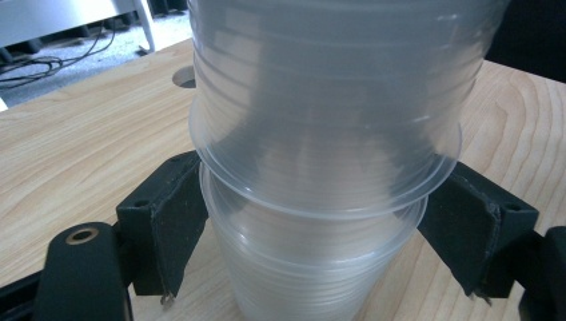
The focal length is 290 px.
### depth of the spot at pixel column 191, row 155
Approx. 0.095 m

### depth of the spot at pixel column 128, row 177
Approx. 0.214 m

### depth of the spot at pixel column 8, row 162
Approx. 0.223 m

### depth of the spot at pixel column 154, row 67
Approx. 0.327 m

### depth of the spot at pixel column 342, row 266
Approx. 0.077 m

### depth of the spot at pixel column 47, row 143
Approx. 0.238 m

